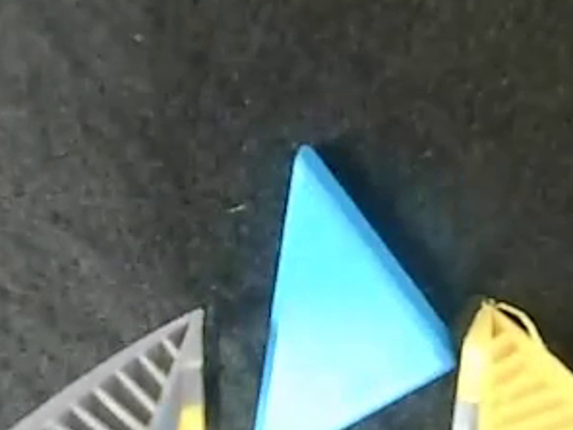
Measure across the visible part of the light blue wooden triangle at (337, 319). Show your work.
True span ≈ 2.3 cm
Edges: (269, 309), (447, 336)
Span in pixels = √((447 − 269)² + (336 − 309)²) = 180 px
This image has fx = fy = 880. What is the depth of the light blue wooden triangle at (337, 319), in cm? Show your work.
Depth = focal length × true span / span in pixels = 880 × 2.3 / 180 = 11.2 cm
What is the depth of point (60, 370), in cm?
12.7
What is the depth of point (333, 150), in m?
0.109
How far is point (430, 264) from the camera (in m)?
0.110
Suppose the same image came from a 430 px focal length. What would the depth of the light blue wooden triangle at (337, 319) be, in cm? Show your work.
Depth = focal length × true span / span in pixels = 430 × 2.3 / 180 = 5.5 cm
